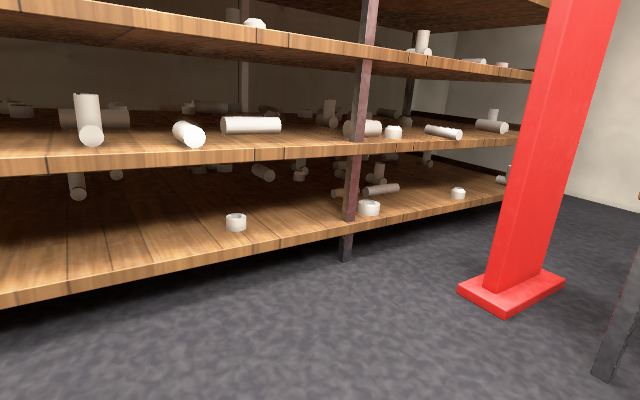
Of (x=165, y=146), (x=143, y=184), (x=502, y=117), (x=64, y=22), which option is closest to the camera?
(x=64, y=22)

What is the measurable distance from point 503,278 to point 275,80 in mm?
2728

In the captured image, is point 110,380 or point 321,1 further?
point 321,1

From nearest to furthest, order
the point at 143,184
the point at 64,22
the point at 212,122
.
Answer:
the point at 64,22
the point at 212,122
the point at 143,184

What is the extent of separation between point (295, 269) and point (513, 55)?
3.930 metres

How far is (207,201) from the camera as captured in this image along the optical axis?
83.34 inches

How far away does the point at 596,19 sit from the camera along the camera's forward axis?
4.788 feet

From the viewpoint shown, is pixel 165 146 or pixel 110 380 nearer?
pixel 110 380

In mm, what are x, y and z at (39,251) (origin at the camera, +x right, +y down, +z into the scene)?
(-1118, 205, 1414)

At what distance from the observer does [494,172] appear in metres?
3.355

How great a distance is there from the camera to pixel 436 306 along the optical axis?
168.5 cm

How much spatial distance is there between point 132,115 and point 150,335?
146.6 centimetres

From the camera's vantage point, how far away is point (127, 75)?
280.8cm

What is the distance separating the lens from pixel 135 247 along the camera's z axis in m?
1.504

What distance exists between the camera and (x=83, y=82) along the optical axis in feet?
8.745

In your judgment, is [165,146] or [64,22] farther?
[165,146]

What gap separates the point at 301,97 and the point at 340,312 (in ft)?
8.775

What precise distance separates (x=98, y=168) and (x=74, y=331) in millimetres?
659

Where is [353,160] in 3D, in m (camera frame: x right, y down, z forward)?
(0.174, -0.205, 1.843)

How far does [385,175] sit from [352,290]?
1526mm

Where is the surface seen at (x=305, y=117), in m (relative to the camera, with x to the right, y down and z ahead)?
(-0.120, -0.681, 2.929)

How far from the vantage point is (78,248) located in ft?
4.791

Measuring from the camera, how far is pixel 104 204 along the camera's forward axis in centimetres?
195.1
